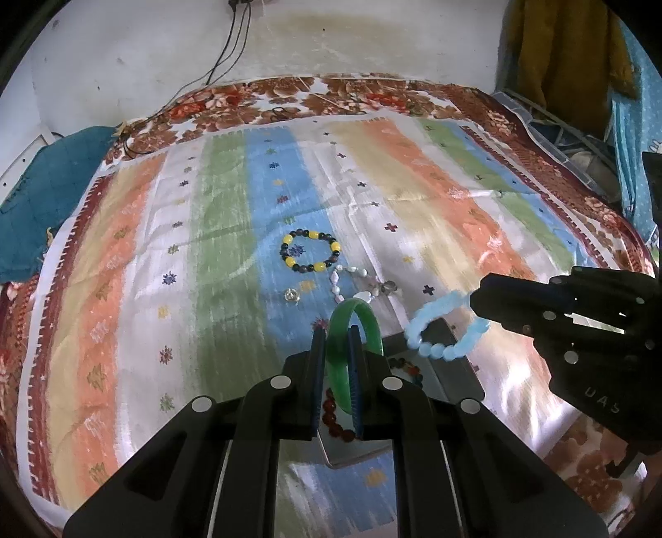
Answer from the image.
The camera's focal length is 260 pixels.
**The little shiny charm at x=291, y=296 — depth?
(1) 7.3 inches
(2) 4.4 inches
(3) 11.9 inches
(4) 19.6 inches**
(3)

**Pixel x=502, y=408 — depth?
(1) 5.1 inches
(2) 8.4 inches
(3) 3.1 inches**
(2)

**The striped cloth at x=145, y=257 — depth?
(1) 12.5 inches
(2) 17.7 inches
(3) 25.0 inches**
(1)

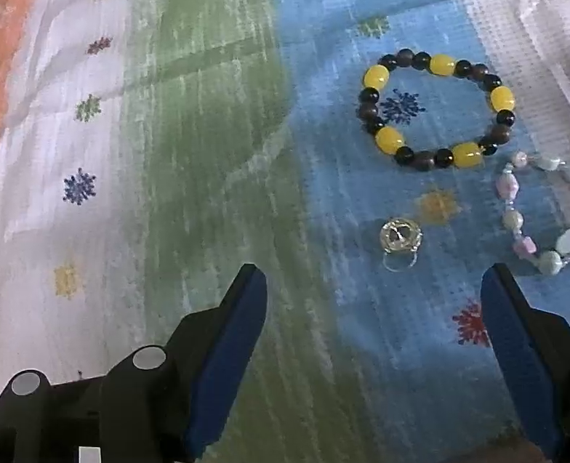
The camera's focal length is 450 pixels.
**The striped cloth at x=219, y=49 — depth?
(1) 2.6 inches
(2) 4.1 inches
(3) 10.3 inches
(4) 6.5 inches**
(3)

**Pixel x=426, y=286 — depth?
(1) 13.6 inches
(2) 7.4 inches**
(2)

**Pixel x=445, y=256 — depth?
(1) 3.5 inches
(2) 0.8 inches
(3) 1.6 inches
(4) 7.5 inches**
(4)

